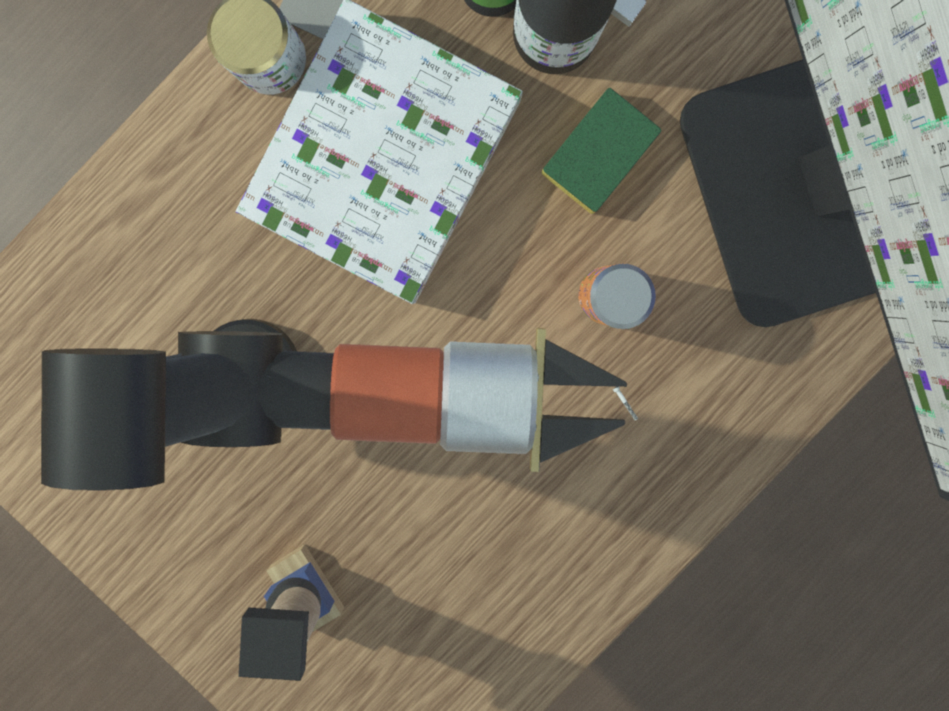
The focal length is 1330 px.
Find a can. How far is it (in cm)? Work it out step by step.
Position in the image: (256, 44)
Opposite edges: (229, 70), (284, 16)
Size in the image = sqrt((284 - 229)^2 + (70 - 16)^2) = 77 px
True size ≈ 6.3 cm
Distance from the camera = focal length * true size / size in the image = 1330 * 6.3 / 77 = 108.8 cm
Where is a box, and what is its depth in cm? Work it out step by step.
Position in the image: (379, 151)
Opposite edges: (324, 257), (434, 45)
Size in the image = sqrt((434 - 324)^2 + (257 - 45)^2) = 239 px
True size ≈ 20.5 cm
Distance from the camera = focal length * true size / size in the image = 1330 * 20.5 / 239 = 114.1 cm
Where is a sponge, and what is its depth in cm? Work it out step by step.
Position in the image: (601, 151)
Opposite edges: (566, 193), (635, 108)
Size in the image = sqrt((635 - 566)^2 + (193 - 108)^2) = 109 px
True size ≈ 9.5 cm
Distance from the camera = focal length * true size / size in the image = 1330 * 9.5 / 109 = 115.9 cm
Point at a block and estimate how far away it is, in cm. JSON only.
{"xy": [627, 10], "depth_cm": 117.3}
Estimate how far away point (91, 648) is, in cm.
191.8
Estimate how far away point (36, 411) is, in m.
1.21
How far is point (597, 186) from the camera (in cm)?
116.7
